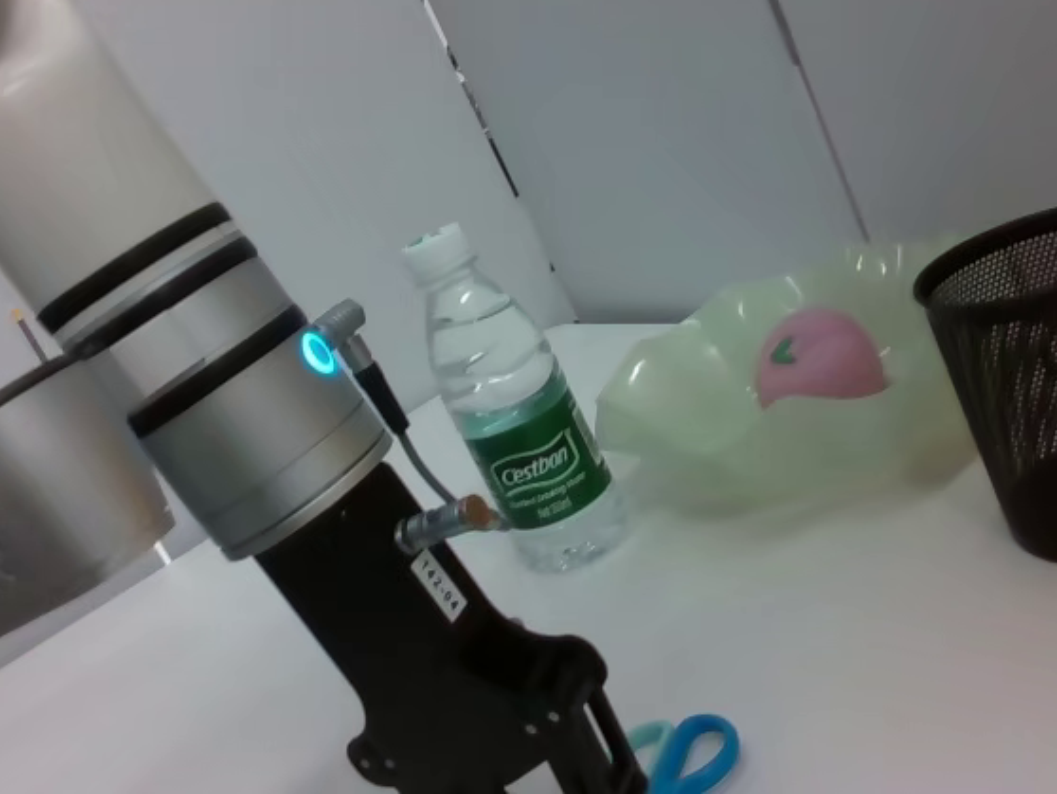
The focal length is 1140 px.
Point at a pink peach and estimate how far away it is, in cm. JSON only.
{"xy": [823, 355], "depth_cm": 57.7}
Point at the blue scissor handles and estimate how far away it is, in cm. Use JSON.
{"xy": [690, 753], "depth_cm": 39.7}
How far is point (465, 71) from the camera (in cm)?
96.6
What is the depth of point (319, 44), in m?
0.926
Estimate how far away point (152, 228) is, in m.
0.297
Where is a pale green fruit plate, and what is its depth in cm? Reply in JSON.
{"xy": [709, 425], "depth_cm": 63.1}
